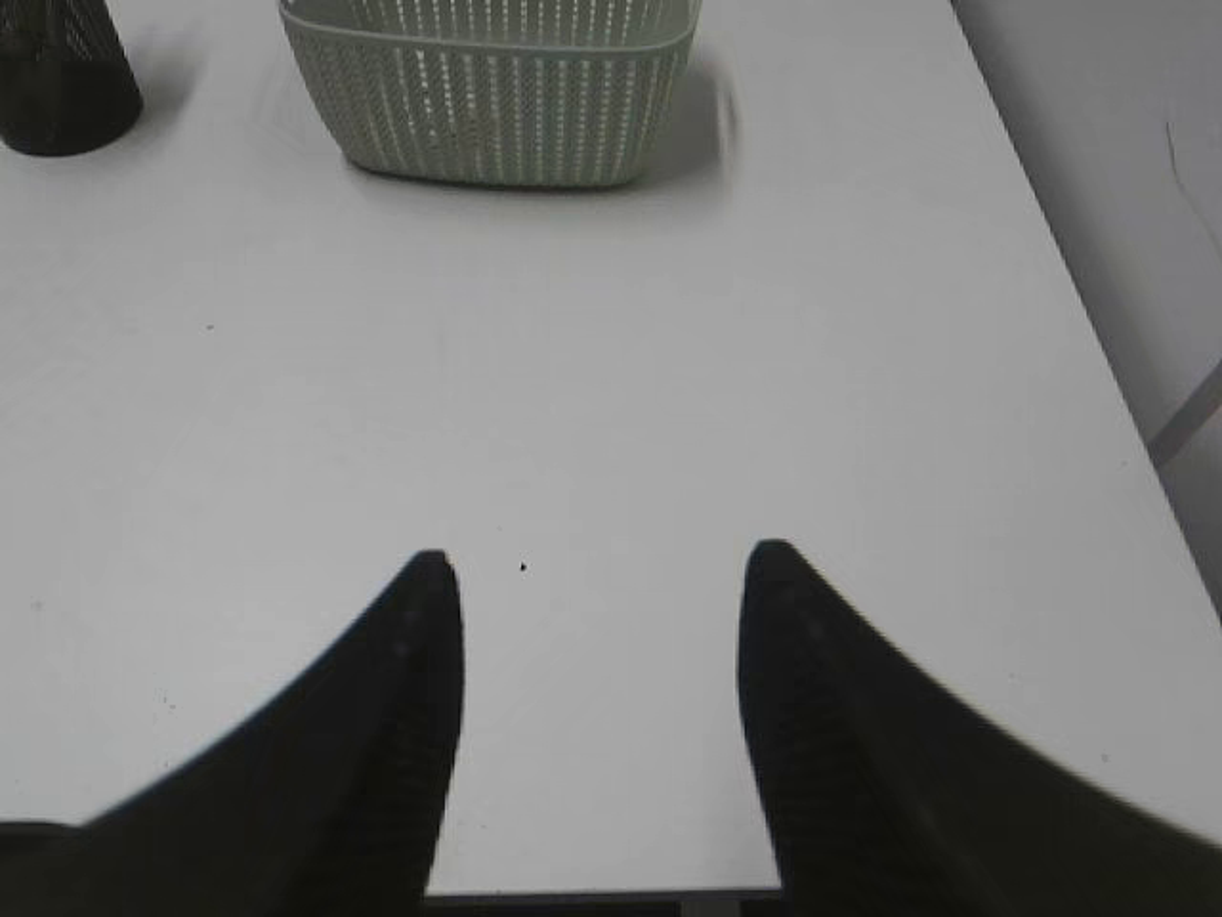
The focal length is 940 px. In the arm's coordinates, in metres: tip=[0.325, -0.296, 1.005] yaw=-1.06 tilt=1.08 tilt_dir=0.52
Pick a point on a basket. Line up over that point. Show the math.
Basket: pixel (487, 86)
Going straight down, the gripper lands: below the picture
Offset right in the picture ~ -0.051 m
Offset up in the picture ~ 0.349 m
Picture right, in the arm's axes = (cos(yaw), sin(yaw)) = (cos(-1.06), sin(-1.06)) = (0.489, -0.872)
Picture up, in the arm's axes = (-sin(yaw), cos(yaw)) = (0.872, 0.489)
Move = offset right * picture right + offset up * picture up = -0.051 * (0.489, -0.872) + 0.349 * (0.872, 0.489) = (0.279, 0.215) m
New position = tip + move = (0.325, -0.296) + (0.279, 0.215) = (0.604, -0.081) m
Distance to move = sqrt(0.279**2 + 0.215**2) = 0.352 m
Lined up already (within 0.02 m)? 0.352 >= 0.02, so no
